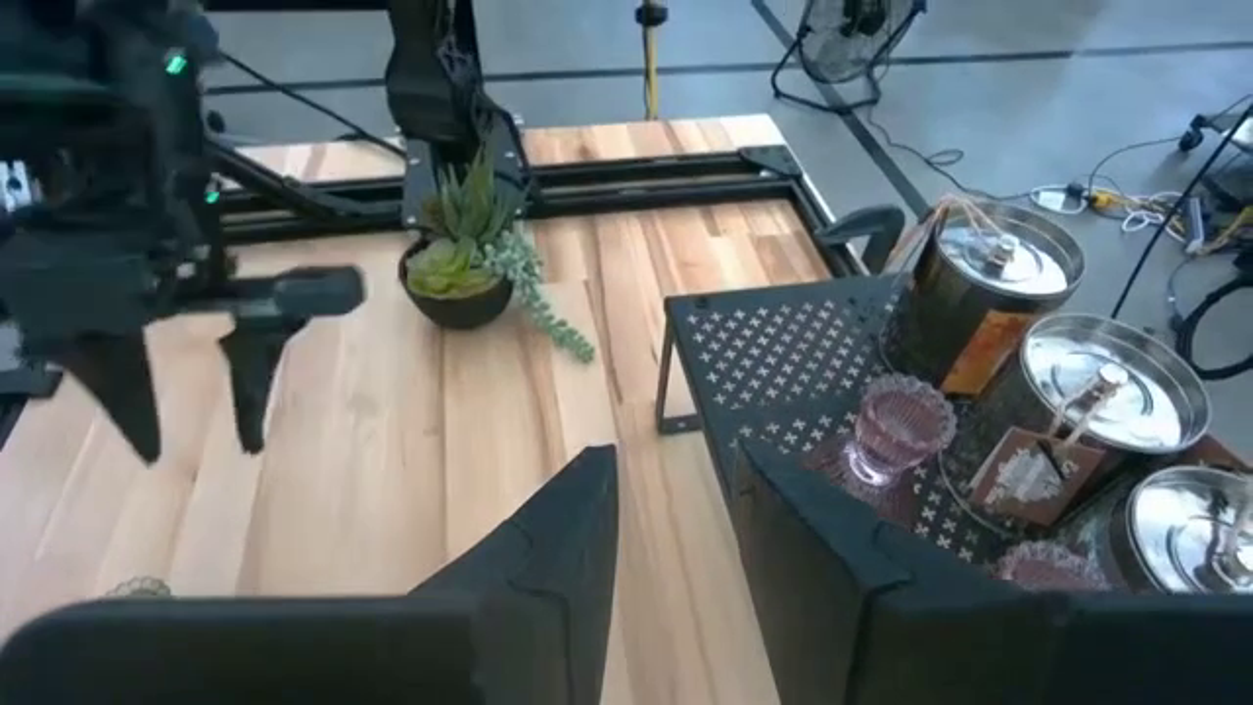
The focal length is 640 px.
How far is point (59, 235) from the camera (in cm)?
24.6
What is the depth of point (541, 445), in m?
0.508
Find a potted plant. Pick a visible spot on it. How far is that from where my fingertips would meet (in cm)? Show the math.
Where the fingertips would meet: at (684, 464), depth ≈ 10.9 cm
Potted plant: at (472, 261), depth ≈ 53.6 cm
Ahead = object depth - fingertip depth = 53.6 - 10.9 = 42.7 cm
Right of the fingertips ≈ -13.7 cm
Down from the fingertips ≈ -9.8 cm
Straight-line distance = √(ahead² + right² + down²) = √(42.7² + (-13.7)² + (-9.8)²) = 45.9 cm
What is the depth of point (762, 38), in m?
3.044
